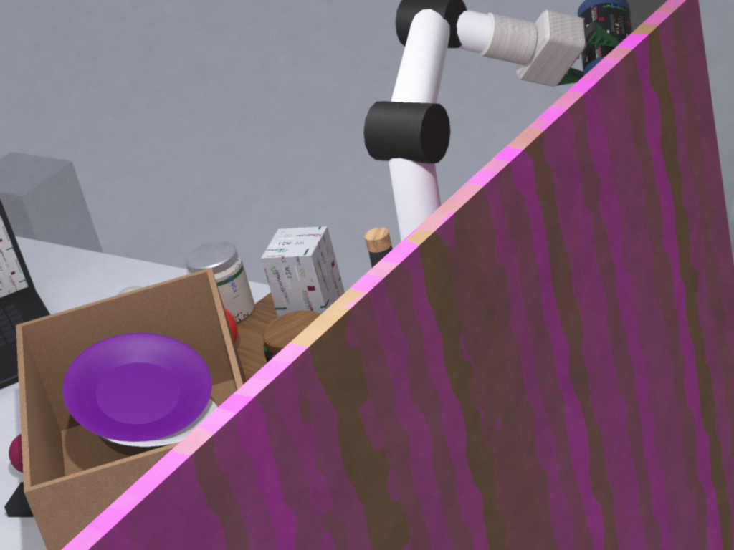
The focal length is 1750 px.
Measured from the camera, the point at column 13, row 299 is 8.7 feet away.
Between the plate seen at column 137, row 387 and the point at column 241, row 162, the one lying at greater depth is the point at column 241, row 162.
A string stretched from the point at column 13, row 299 to the plate seen at column 137, row 387 would measure 1.7 feet.
The image puts the point at column 733, row 291 at a depth of 6.7 feet.
Along the camera's viewing axis, the point at column 145, row 304 is 7.4 feet out.
